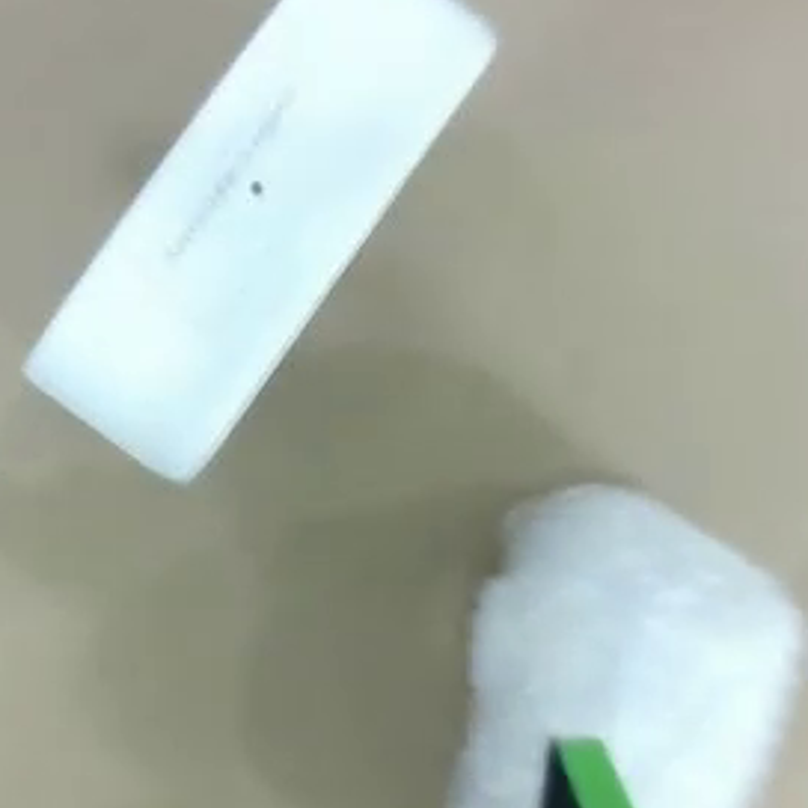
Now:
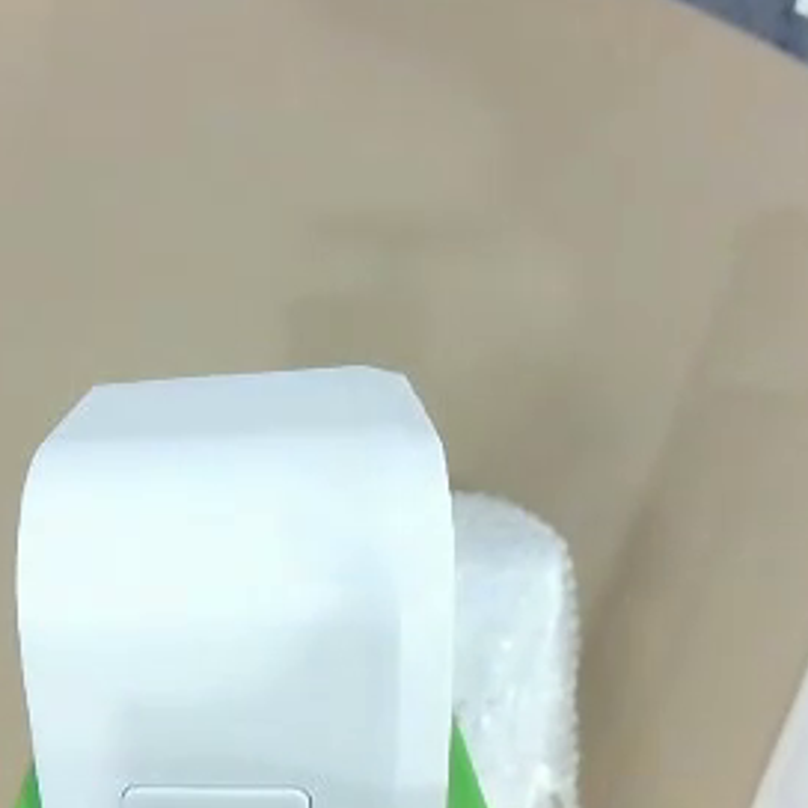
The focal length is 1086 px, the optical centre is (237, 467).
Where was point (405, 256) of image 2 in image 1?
[618, 120]
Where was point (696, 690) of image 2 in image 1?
[799, 804]
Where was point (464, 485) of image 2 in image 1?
[614, 473]
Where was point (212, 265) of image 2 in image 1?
hidden
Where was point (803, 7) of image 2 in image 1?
out of view
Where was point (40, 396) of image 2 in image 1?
[11, 180]
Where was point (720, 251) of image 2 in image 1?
out of view
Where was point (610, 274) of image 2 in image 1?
out of view
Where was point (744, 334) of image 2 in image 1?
out of view
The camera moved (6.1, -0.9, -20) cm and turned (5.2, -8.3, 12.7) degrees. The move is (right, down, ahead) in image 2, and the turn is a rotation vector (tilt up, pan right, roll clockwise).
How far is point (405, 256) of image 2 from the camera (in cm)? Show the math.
Same point in image 1: (618, 120)
Lens distortion: too large to triangulate
Depth by eye: about 50.6 cm
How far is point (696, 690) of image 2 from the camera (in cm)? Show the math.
Same point in image 1: (799, 804)
Lens distortion: too large to triangulate
Depth by eye: about 52.8 cm
